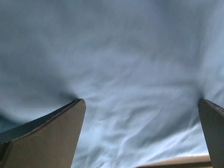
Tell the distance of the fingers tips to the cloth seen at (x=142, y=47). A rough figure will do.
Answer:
About 5 cm.
